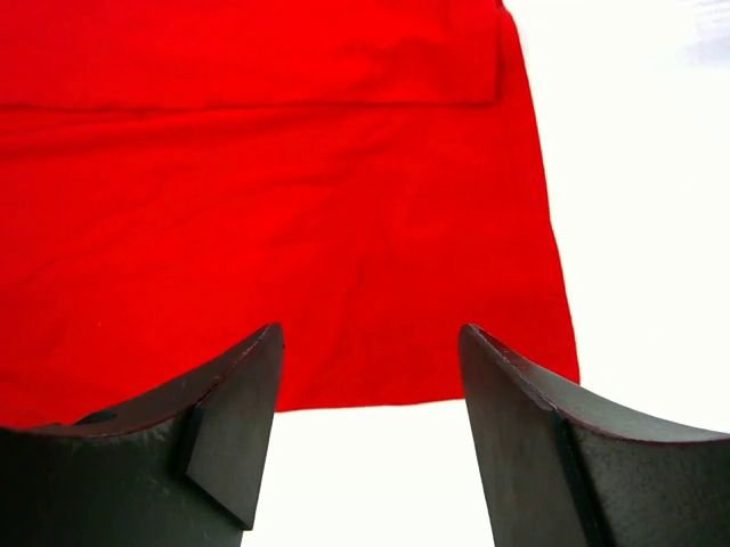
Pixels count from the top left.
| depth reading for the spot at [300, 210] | 288 mm |
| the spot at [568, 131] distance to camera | 263 mm |
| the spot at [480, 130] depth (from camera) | 264 mm |
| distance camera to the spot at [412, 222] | 281 mm |
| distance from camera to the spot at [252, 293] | 301 mm |
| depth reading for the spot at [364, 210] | 283 mm |
